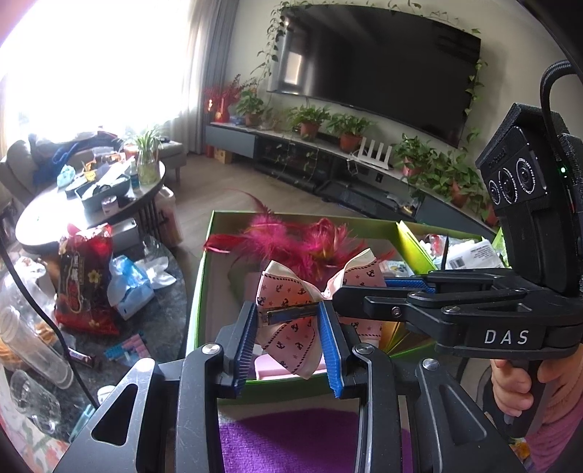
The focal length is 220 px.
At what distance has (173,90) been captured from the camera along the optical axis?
1640mm

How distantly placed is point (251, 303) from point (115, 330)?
42.0cm

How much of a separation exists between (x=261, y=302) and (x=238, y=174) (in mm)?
1967

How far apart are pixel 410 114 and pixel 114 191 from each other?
167.9 centimetres

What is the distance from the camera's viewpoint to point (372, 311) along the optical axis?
0.107m

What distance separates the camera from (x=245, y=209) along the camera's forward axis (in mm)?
1457

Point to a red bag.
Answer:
(86,276)

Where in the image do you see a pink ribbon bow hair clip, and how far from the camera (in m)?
(288, 328), 0.119 m

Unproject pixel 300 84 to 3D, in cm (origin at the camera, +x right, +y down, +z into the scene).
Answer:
(8.5, -135.5, 148.7)

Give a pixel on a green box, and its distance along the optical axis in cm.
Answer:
(199, 276), 17.7 cm

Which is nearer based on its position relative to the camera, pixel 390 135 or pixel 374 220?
pixel 374 220

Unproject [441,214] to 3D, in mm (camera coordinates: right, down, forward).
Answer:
(955, -214, 1176)

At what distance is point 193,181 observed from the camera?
1.699 meters

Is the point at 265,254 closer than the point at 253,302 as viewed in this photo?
No

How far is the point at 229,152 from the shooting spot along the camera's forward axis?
2.043 m

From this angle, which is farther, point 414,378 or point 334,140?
point 334,140

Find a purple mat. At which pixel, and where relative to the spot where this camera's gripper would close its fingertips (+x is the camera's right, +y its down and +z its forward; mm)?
(284, 437), offset (-4, 124, 9)

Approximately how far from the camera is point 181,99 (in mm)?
1755

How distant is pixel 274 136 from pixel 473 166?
152.3cm

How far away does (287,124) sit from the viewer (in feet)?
5.344

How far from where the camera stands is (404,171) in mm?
1288
